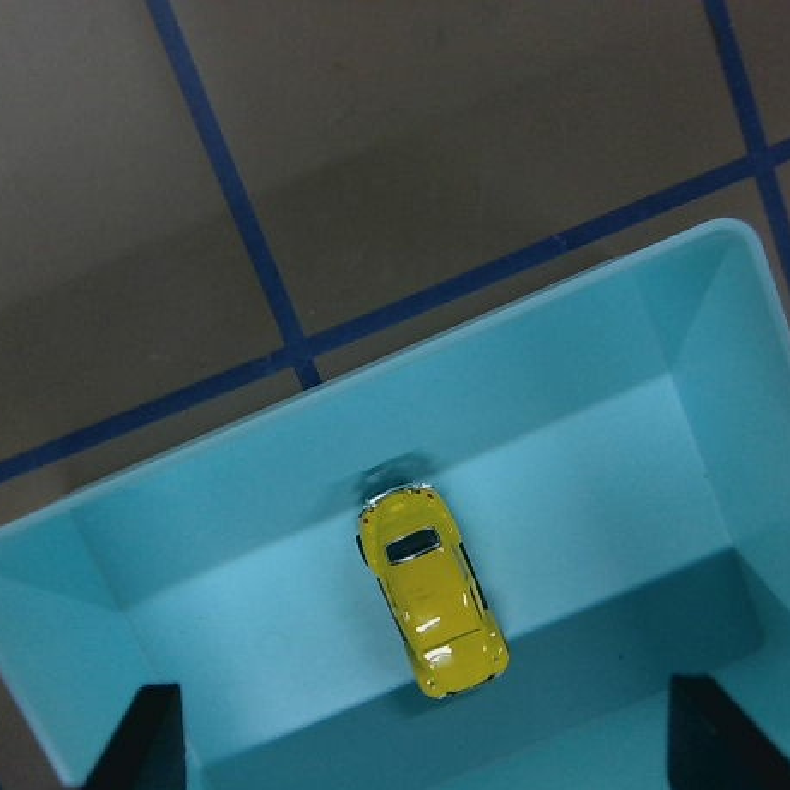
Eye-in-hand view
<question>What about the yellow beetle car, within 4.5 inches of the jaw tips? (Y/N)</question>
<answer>N</answer>
